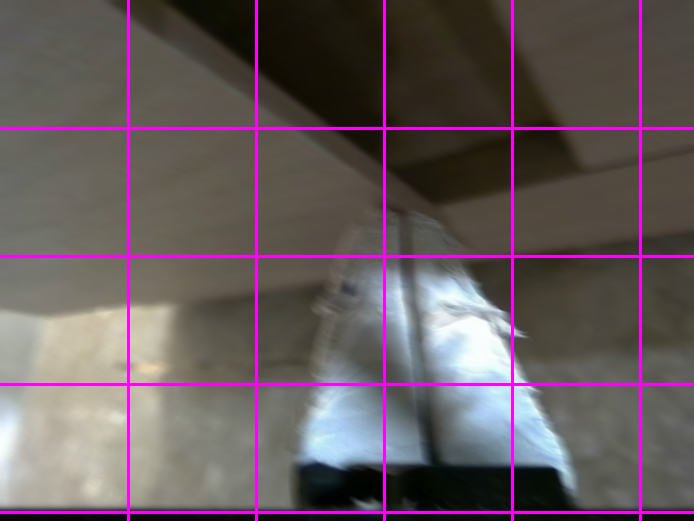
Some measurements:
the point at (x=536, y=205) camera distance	196 millimeters
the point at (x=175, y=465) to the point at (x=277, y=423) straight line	89 millimeters
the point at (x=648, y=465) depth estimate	208 millimeters
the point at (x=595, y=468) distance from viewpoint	218 millimeters
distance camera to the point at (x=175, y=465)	345 millimeters
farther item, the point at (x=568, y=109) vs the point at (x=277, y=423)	the point at (x=277, y=423)
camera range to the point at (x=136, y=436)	373 millimeters
